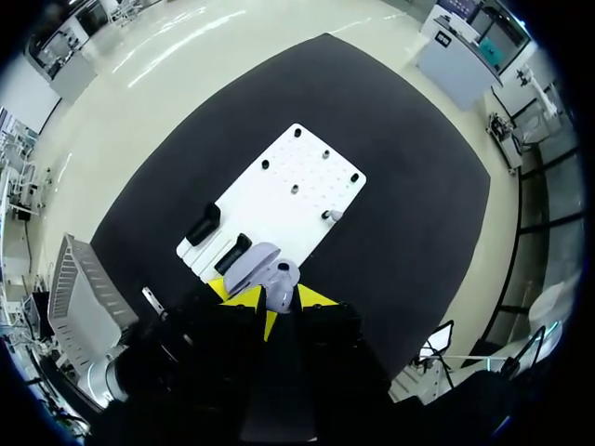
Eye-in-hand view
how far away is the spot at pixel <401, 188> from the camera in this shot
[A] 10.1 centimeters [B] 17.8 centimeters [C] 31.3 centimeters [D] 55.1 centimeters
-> [C] 31.3 centimeters
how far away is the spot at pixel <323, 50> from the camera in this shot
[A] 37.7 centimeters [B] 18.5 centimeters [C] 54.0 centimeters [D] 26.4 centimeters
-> [A] 37.7 centimeters
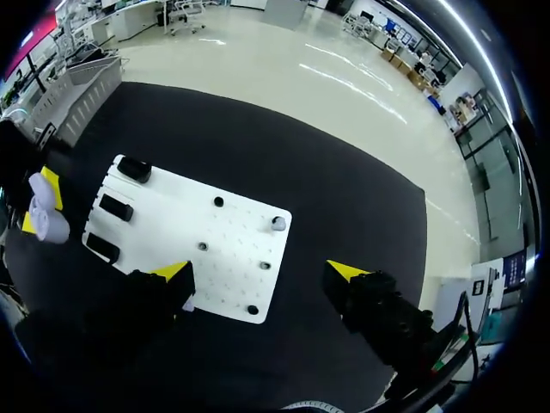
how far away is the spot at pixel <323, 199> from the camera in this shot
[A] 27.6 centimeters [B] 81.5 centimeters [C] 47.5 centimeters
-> [A] 27.6 centimeters
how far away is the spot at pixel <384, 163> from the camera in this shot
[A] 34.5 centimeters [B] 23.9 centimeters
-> [A] 34.5 centimeters
